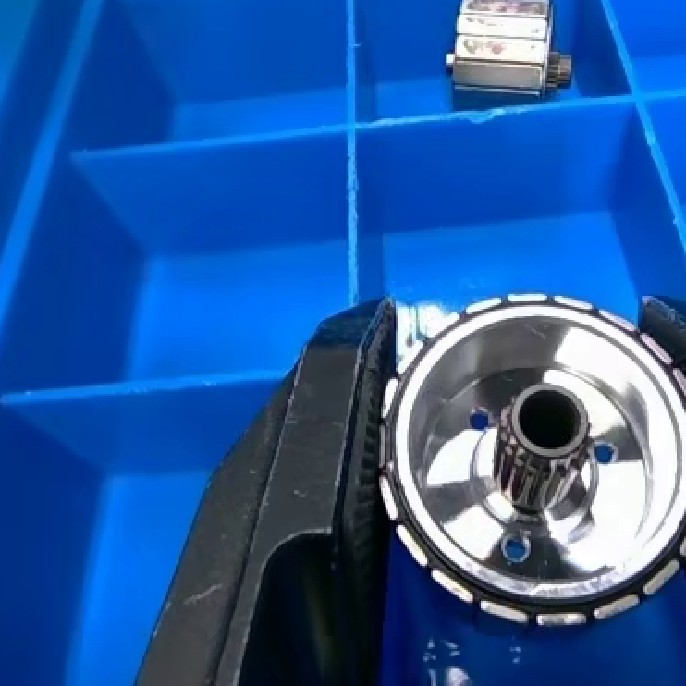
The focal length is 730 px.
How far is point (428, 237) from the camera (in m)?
0.150
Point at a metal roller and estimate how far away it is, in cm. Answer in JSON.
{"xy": [544, 479], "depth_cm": 7.3}
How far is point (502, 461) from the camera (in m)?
0.076
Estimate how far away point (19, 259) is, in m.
0.110
